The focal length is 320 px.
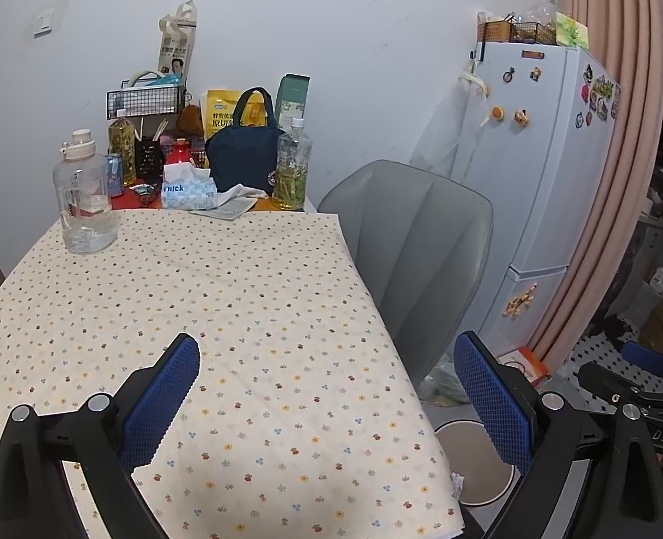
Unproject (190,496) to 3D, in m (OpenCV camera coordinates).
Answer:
(-0.125, 0.210, 0.218)

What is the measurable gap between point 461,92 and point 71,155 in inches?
54.44

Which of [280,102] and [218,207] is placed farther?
[280,102]

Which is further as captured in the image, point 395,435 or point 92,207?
point 92,207

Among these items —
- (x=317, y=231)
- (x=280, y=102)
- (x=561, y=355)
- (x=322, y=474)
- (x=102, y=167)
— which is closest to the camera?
(x=322, y=474)

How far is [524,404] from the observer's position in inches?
2.79

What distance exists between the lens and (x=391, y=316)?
0.837 metres

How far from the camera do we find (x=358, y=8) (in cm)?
90.7

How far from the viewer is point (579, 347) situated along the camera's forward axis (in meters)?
1.598

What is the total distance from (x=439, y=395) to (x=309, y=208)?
0.915 metres

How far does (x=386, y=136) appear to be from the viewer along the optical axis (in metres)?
1.224

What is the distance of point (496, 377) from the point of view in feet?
0.277

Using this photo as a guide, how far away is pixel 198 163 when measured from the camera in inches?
33.40

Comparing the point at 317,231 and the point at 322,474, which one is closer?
the point at 322,474

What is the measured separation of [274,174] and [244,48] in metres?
0.533

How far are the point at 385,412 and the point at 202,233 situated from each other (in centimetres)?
49.7

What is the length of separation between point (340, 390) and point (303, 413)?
0.186ft

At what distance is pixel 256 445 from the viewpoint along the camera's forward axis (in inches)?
11.19

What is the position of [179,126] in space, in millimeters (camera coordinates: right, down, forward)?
(-509, -472, 914)

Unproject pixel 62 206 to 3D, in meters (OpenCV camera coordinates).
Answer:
(-0.494, -0.104, 0.428)

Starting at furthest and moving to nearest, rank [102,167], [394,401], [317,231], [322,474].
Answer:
[317,231]
[102,167]
[394,401]
[322,474]

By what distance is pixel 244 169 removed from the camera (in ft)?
2.630

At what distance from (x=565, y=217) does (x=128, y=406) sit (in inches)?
53.68
